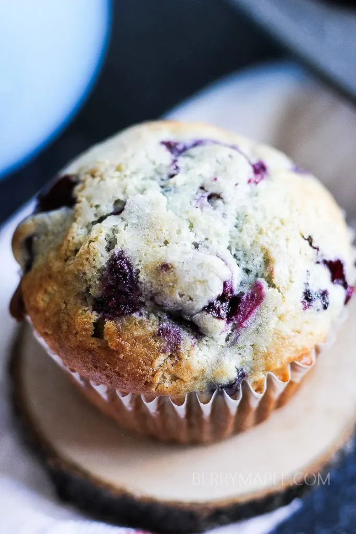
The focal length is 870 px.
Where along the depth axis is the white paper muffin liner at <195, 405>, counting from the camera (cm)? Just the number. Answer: 19.9
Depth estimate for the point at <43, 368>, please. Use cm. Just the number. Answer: 22.9
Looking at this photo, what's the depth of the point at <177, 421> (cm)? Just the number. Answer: 20.7
